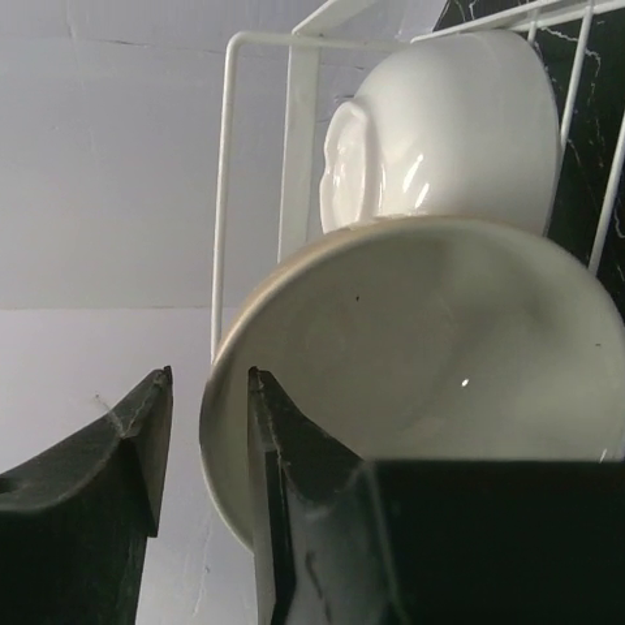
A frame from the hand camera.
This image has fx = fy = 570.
In the photo, the white bowl at (x=452, y=132) is found to the right of the gripper.
Centering the tool tip on the tan bowl at (x=438, y=353) calls for a sideways translation of 6.5 cm right.
